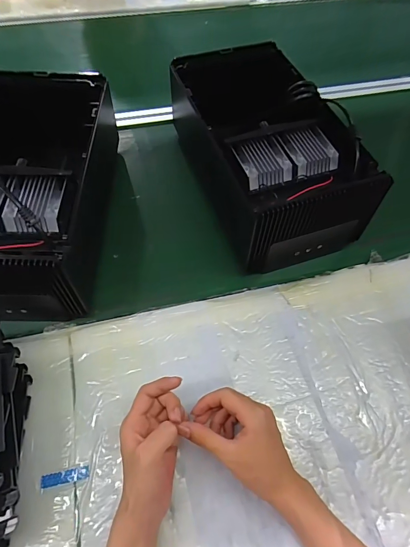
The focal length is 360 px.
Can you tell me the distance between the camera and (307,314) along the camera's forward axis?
48.9 cm

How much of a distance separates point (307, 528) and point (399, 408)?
0.185m

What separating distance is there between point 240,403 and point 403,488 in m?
0.207

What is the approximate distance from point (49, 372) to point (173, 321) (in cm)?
16.4

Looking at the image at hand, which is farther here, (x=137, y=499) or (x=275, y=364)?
(x=275, y=364)

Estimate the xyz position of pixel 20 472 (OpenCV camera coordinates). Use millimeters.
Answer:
(-198, 213, 385)

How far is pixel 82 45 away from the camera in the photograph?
1.178 m

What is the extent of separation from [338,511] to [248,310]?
242 millimetres

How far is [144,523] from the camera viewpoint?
12.71 inches

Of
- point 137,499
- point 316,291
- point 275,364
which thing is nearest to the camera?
point 137,499

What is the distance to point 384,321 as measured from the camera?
1.599 feet

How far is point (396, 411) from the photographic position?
429mm

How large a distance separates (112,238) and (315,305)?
0.320 m

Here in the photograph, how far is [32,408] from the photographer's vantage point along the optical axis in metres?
0.416

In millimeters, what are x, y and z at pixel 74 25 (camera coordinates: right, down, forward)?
(-409, -777, 1127)

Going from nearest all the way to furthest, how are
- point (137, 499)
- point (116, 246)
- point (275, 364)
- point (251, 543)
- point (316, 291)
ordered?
point (137, 499) → point (251, 543) → point (275, 364) → point (316, 291) → point (116, 246)

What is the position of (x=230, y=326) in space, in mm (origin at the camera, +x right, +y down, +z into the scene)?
(33, 70, 473)

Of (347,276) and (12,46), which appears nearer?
(347,276)

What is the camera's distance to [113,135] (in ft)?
2.031

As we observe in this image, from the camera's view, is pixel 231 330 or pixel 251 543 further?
pixel 231 330

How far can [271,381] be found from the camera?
0.444m

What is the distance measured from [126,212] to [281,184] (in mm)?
256

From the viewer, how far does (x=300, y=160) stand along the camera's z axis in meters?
0.512
